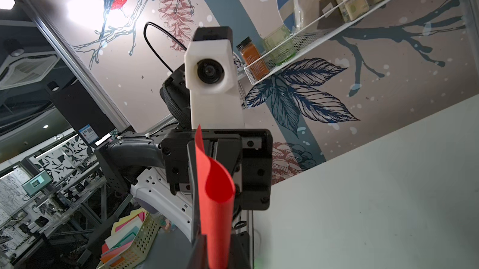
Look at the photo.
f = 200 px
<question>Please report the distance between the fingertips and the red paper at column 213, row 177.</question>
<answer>1.7in</answer>
